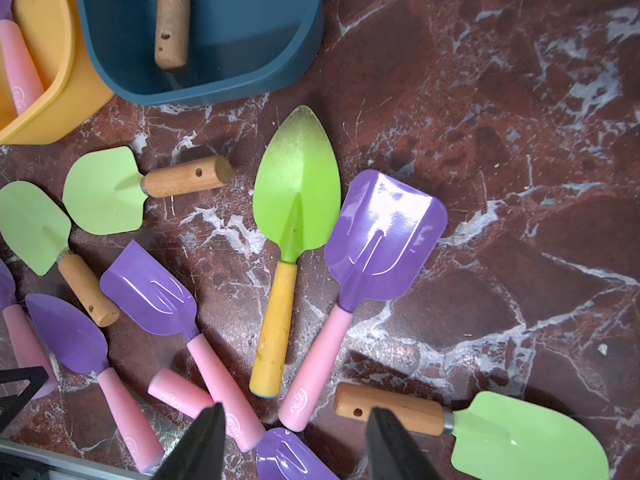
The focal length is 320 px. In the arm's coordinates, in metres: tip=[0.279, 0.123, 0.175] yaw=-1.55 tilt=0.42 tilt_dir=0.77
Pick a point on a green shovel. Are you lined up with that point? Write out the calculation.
Green shovel: at (524, 448)
Where the gripper would land: (355, 276)
Error right in the picture ≈ 0.129 m
Error up in the picture ≈ -0.115 m
Picture right, in the arm's axes = (cos(yaw), sin(yaw)) = (cos(-1.55), sin(-1.55)) = (0.021, -1.000)
Picture up, in the arm's axes = (-sin(yaw), cos(yaw)) = (1.000, 0.021)
Move = error right × picture right + error up × picture up = 0.129 × (0.021, -1.000) + (-0.115) × (1.000, 0.021) = (-0.112, -0.131) m
Target = tip + move = (0.279, 0.123) + (-0.112, -0.131) = (0.167, -0.008) m
Distance to move = √((-0.112)² + (-0.131)²) = 0.172 m
Lined up (within 0.02 m)? 0.172 ≥ 0.02, so no
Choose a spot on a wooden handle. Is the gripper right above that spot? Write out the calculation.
Wooden handle: at (421, 415)
Where the gripper would land: (355, 276)
Error right in the picture ≈ 0.053 m
Error up in the picture ≈ -0.093 m
Picture right, in the arm's axes = (cos(yaw), sin(yaw)) = (cos(-1.55), sin(-1.55)) = (0.021, -1.000)
Picture up, in the arm's axes = (-sin(yaw), cos(yaw)) = (1.000, 0.021)
Move = error right × picture right + error up × picture up = 0.053 × (0.021, -1.000) + (-0.093) × (1.000, 0.021) = (-0.092, -0.055) m
Target = tip + move = (0.279, 0.123) + (-0.092, -0.055) = (0.187, 0.068) m
Distance to move = √((-0.092)² + (-0.055)²) = 0.107 m
Lined up (within 0.02 m)? 0.107 ≥ 0.02, so no
